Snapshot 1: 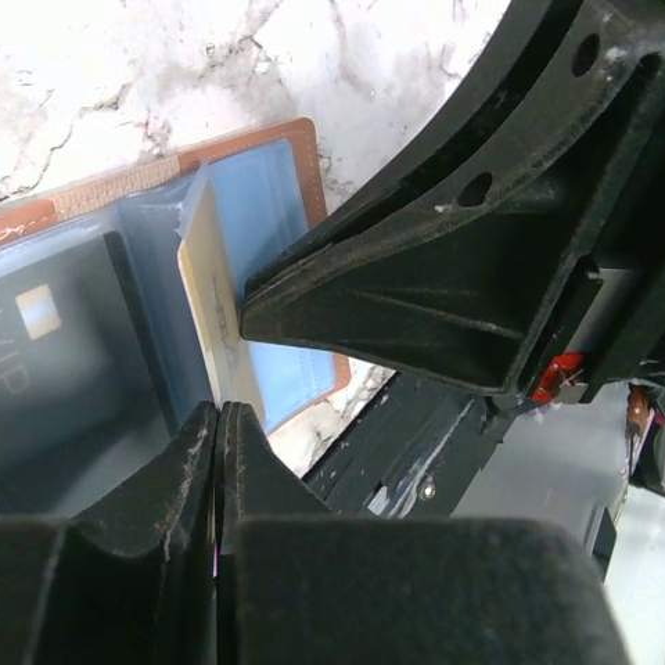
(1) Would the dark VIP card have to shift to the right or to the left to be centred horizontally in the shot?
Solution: right
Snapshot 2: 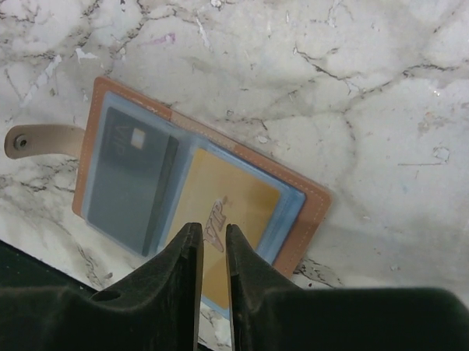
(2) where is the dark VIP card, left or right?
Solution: left
